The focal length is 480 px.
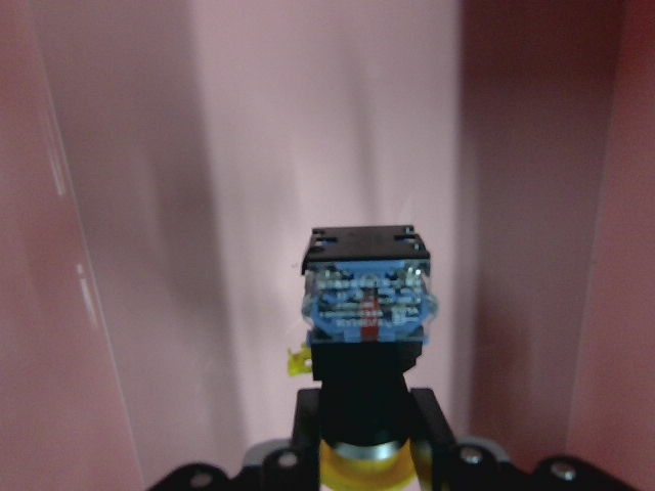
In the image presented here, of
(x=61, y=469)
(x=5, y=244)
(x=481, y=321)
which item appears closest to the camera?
(x=5, y=244)

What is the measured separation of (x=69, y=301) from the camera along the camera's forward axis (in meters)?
0.183

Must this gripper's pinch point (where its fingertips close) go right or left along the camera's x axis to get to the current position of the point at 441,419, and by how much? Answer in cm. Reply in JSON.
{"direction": "right", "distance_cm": 2.0}

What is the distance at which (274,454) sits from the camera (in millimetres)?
114

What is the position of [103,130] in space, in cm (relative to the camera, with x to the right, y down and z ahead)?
(-8.5, -4.4, 17.9)

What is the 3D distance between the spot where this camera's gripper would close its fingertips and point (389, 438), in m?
0.029

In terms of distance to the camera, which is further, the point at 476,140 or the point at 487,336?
the point at 487,336

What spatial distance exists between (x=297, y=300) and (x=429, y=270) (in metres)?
0.097

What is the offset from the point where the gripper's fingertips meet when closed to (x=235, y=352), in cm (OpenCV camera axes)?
(-5.4, -1.1, 5.3)

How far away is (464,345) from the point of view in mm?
219

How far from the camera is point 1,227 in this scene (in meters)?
0.151

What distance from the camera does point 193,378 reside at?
8.50 inches

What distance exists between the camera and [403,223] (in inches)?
7.82

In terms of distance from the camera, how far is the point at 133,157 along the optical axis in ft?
0.600

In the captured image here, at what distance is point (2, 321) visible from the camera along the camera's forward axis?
0.149 meters

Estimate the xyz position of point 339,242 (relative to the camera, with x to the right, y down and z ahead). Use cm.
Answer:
(0.3, -0.1, 12.8)

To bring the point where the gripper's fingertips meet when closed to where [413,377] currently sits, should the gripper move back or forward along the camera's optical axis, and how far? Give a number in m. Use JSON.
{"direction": "forward", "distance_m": 0.063}

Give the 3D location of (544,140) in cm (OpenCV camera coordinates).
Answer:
(8.6, -4.3, 18.9)

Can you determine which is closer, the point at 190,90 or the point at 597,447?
the point at 190,90

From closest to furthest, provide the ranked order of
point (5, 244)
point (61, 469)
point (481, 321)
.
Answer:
point (5, 244), point (61, 469), point (481, 321)

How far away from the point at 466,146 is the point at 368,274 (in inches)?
3.79

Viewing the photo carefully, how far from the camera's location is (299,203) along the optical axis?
194 mm

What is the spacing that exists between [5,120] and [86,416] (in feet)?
0.382

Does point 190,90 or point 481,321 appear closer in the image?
point 190,90

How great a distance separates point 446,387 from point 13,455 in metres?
0.174

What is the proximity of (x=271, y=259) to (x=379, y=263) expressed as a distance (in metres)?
0.091

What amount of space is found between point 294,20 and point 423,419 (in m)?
0.142
